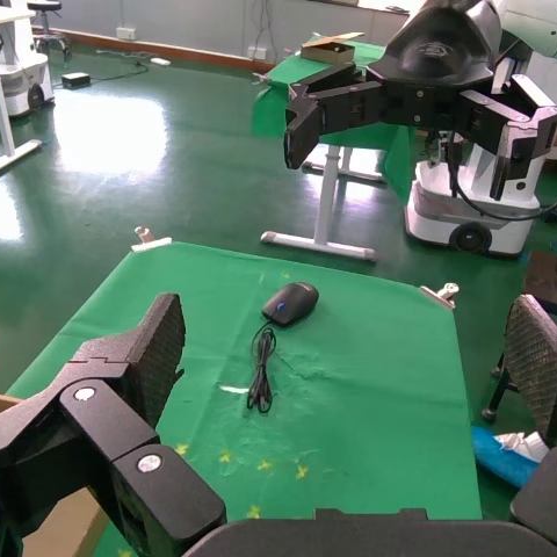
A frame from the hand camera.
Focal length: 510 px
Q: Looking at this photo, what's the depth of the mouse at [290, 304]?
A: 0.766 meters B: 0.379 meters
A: A
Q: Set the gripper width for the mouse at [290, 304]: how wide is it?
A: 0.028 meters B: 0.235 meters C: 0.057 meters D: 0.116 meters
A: C
